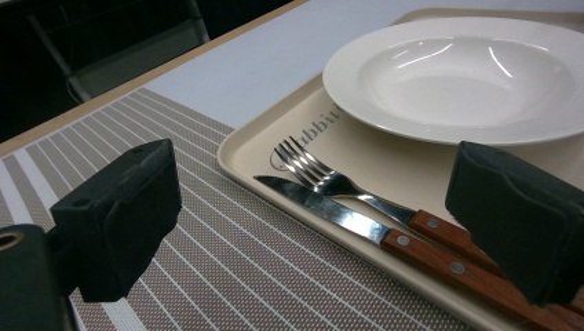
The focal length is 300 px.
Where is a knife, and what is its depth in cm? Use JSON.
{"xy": [464, 276], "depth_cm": 13.7}
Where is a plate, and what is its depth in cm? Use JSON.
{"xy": [446, 80], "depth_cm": 28.4}
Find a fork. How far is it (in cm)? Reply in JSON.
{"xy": [318, 177], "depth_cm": 21.4}
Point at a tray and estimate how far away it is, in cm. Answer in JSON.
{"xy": [400, 167], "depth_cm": 20.9}
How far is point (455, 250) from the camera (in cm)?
15.2
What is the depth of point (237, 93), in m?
0.346
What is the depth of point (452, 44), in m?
0.291
